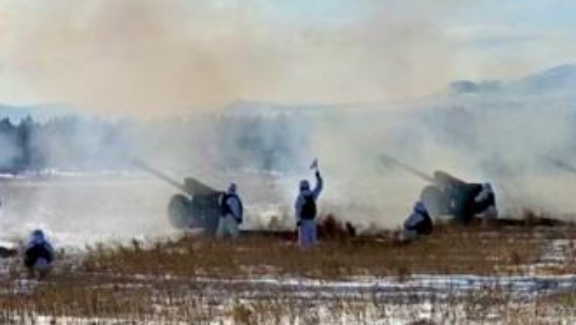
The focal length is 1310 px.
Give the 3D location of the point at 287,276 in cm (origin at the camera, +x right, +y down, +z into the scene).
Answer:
(-2, 232, 2661)

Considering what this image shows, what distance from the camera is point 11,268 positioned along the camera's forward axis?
30445mm

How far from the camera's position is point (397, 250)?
112 ft

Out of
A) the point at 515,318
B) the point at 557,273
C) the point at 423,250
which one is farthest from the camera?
the point at 423,250

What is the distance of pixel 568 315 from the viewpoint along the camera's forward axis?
60.2 ft

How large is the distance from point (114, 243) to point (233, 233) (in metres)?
4.45

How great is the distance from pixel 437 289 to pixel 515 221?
26.5m

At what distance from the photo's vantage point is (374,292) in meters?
22.5

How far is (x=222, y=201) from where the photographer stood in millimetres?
42838

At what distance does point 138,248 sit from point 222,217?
317 inches

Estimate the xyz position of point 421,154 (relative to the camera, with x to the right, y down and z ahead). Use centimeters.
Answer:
(744, -44, 7398)

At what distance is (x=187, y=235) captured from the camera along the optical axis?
4367 centimetres

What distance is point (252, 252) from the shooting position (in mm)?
33955

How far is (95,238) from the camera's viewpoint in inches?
1746

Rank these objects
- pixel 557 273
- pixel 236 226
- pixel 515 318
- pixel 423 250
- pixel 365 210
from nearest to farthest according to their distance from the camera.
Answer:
pixel 515 318 < pixel 557 273 < pixel 423 250 < pixel 236 226 < pixel 365 210

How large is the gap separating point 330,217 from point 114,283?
2098 cm

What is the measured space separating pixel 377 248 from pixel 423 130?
42135 mm

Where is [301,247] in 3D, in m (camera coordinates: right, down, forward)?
(0.35, 2.31, 35.85)

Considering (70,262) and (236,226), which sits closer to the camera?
(70,262)

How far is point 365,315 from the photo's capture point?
61.0 ft

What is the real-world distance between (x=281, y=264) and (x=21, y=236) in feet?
56.9

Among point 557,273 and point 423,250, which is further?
point 423,250
